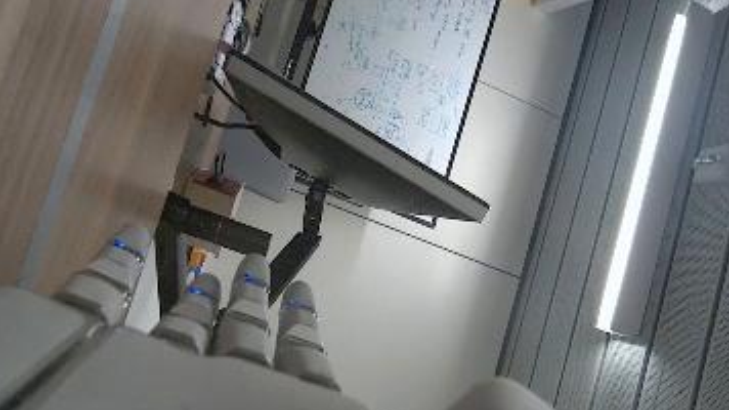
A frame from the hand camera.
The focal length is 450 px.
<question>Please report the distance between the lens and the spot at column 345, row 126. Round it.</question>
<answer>0.6 metres</answer>
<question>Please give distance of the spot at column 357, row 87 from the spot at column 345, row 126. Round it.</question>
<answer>1.6 metres</answer>
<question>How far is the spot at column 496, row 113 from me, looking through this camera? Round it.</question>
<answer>2.5 metres</answer>
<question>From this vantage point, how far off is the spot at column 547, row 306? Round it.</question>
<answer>2.2 metres</answer>
